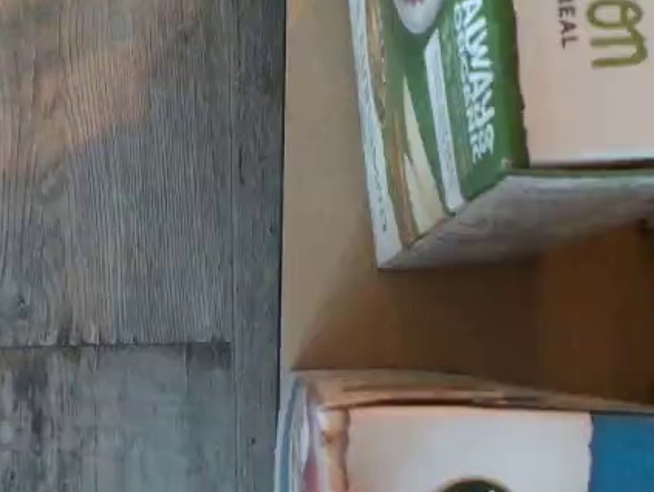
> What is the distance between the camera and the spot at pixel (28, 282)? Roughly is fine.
17 inches.
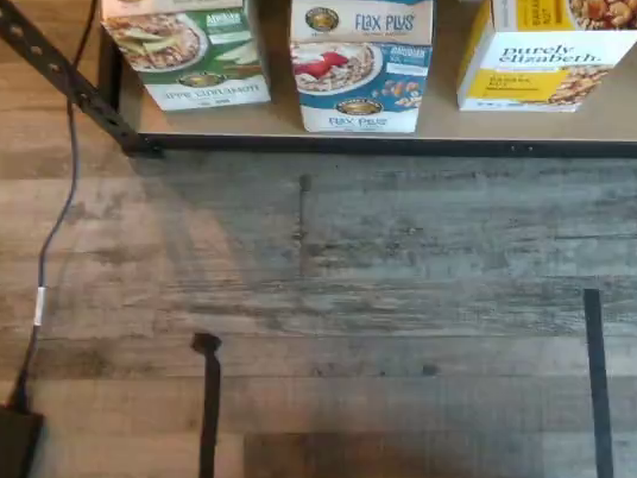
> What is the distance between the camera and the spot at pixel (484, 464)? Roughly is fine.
32 inches.
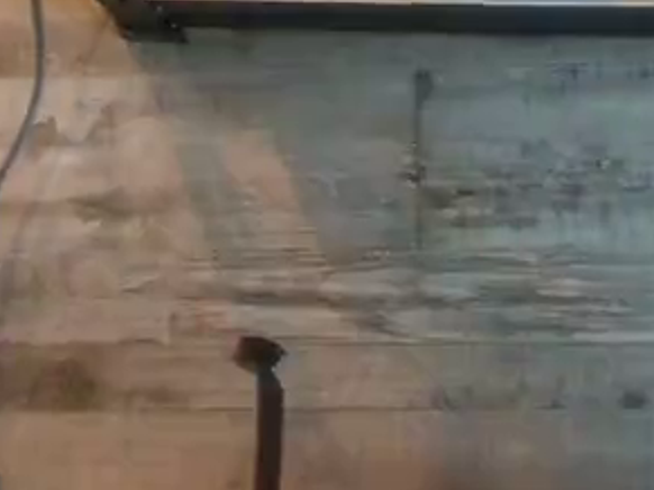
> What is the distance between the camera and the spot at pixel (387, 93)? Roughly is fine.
39 inches.
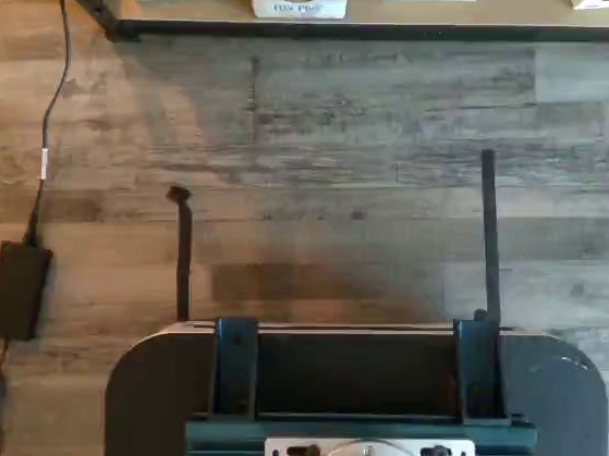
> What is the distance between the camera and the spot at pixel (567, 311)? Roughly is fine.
38 inches.
